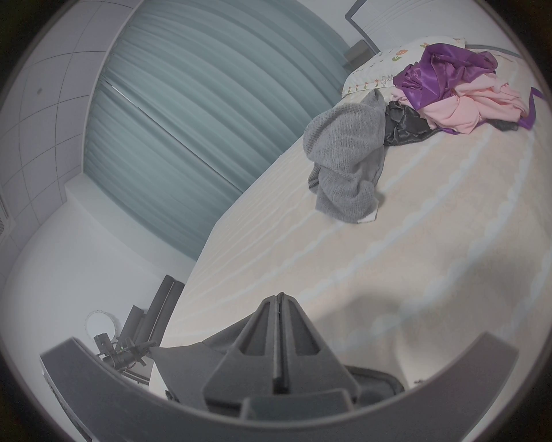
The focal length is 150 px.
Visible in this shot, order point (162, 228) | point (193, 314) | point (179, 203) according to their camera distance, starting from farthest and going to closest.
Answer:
point (162, 228) > point (179, 203) > point (193, 314)

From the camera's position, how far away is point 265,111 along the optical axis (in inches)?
43.02

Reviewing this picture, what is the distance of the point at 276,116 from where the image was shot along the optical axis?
1.117m

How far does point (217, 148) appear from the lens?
4.230ft

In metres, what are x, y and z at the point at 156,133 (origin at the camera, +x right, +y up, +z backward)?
(-1.238, 0.908, -1.142)

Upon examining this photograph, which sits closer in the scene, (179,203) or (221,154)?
(221,154)

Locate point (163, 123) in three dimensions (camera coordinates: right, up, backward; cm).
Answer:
(-111.1, 97.1, -108.9)

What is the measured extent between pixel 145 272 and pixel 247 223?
2274 mm

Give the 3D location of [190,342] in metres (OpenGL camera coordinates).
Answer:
(-0.268, -0.378, -0.347)

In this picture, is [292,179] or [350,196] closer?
[350,196]

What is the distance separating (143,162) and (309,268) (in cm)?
208.1

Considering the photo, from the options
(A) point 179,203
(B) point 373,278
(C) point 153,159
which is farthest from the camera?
(A) point 179,203

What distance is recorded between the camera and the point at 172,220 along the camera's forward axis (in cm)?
183.3

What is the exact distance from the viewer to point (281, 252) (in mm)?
299

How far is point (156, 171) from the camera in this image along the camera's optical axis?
4.575 feet

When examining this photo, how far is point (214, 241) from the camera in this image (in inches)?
36.62

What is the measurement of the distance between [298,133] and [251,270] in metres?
1.261

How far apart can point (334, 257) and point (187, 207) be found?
192.3 cm

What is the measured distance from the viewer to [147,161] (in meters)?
1.316

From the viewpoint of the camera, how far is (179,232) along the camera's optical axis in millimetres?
1952

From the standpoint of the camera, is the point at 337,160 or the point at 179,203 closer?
the point at 337,160

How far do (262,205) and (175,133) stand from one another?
1351 mm

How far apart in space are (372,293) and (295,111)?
4.555 ft
